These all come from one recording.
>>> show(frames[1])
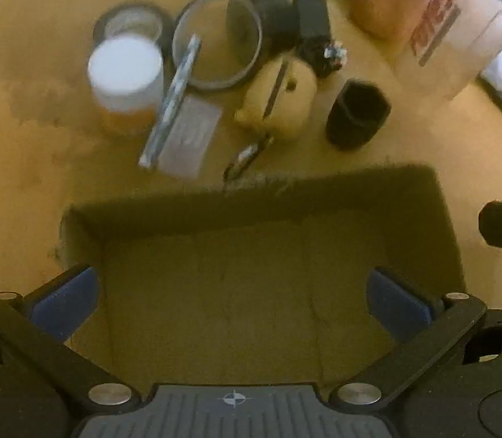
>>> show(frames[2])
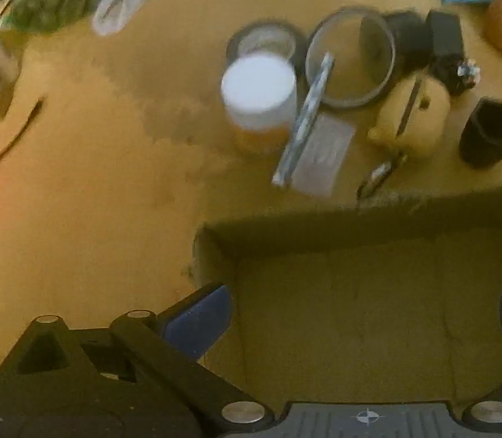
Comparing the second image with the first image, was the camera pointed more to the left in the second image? Yes.
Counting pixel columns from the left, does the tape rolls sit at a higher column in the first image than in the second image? No.
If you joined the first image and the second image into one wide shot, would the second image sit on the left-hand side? Yes.
